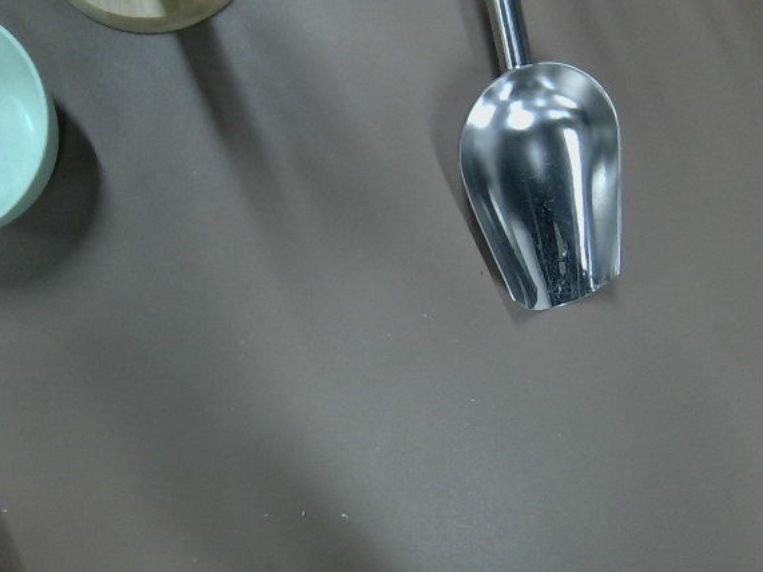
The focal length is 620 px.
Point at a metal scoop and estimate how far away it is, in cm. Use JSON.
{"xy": [540, 134], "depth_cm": 36.6}
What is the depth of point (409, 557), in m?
0.405
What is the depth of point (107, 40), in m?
0.395
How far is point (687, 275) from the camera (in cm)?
40.3
